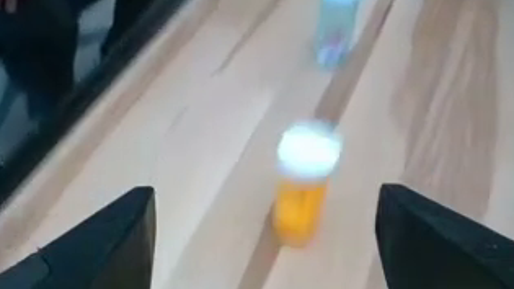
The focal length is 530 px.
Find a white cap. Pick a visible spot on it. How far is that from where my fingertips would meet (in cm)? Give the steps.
Where the fingertips would meet: pixel (271, 209), depth ≈ 10.9 cm
White cap: pixel (312, 142), depth ≈ 23.3 cm
Ahead = object depth - fingertip depth = 23.3 - 10.9 = 12.4 cm
Right of the fingertips ≈ 3.0 cm
Down from the fingertips ≈ -0.8 cm
Straight-line distance = sqrt(ahead^2 + right^2 + down^2) = sqrt(12.4^2 + 3.0^2 + (-0.8)^2) = 12.8 cm
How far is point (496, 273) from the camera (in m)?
0.068
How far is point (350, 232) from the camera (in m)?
0.273
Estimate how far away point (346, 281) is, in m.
0.255
